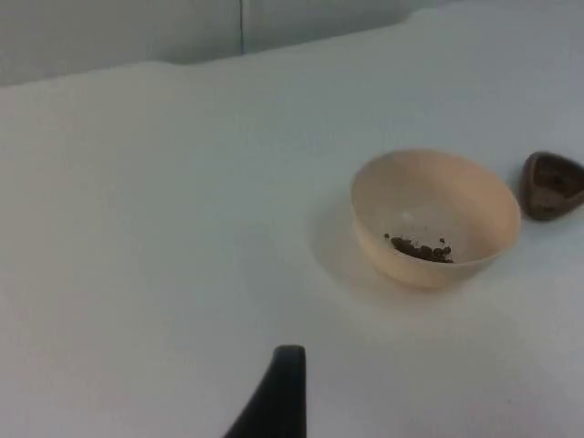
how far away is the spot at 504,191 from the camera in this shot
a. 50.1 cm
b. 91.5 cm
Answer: a. 50.1 cm
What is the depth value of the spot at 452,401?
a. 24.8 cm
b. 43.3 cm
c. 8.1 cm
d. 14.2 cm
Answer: b. 43.3 cm
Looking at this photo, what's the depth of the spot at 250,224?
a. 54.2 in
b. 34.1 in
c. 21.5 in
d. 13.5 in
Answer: c. 21.5 in
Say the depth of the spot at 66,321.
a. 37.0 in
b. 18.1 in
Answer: b. 18.1 in
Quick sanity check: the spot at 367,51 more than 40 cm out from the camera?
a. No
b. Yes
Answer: b. Yes
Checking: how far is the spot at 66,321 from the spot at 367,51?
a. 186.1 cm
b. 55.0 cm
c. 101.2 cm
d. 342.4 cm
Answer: b. 55.0 cm
